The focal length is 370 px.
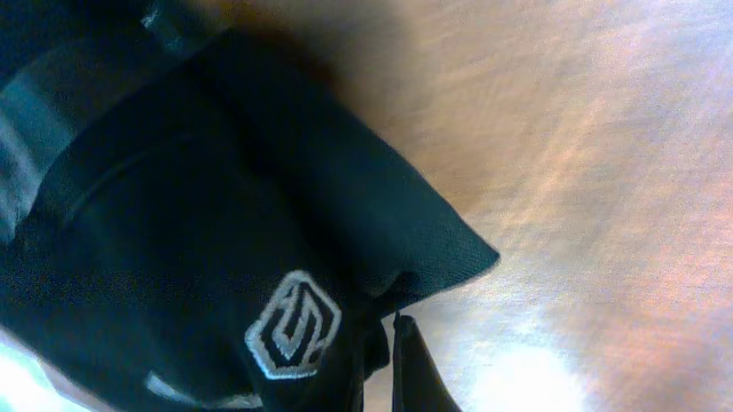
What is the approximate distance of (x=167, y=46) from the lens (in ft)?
0.329

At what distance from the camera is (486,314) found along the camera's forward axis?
0.376 feet

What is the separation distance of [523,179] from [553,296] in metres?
0.038

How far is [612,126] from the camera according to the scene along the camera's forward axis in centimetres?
7.7

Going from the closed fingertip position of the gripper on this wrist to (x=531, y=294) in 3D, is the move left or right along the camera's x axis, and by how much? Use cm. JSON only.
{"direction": "right", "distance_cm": 4.8}

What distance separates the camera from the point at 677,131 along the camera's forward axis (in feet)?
0.243

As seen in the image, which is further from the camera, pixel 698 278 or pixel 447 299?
pixel 447 299

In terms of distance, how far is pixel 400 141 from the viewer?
0.096 meters

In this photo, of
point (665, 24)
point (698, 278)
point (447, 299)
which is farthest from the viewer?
point (447, 299)

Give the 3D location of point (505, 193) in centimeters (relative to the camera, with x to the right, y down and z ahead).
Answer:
(3.6, -0.3, 9.3)

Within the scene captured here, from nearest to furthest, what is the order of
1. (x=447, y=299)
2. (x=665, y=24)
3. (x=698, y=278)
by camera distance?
(x=665, y=24), (x=698, y=278), (x=447, y=299)

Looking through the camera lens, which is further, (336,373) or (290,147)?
(290,147)

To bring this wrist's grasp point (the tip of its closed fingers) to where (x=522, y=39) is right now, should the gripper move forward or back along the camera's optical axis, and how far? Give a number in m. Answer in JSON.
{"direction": "back", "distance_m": 0.020}

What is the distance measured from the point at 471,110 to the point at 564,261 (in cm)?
4.7

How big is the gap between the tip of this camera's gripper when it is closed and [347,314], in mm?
8

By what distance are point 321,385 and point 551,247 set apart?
0.223 feet

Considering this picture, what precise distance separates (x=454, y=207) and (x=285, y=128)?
5.0cm

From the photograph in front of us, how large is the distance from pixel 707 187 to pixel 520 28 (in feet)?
0.170

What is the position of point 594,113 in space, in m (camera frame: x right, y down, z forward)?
(0.049, -0.019, 0.077)

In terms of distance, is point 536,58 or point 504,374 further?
point 504,374

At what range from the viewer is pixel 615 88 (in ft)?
0.242

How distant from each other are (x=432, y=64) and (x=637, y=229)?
0.061 meters

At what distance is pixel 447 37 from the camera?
7.9 centimetres

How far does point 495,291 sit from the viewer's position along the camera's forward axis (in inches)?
4.29

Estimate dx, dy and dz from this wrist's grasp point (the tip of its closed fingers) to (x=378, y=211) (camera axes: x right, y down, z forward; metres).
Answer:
(0.004, -0.033, 0.003)

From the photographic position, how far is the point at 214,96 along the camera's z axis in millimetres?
103

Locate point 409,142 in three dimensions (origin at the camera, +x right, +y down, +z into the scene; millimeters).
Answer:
(12, -16, 94)
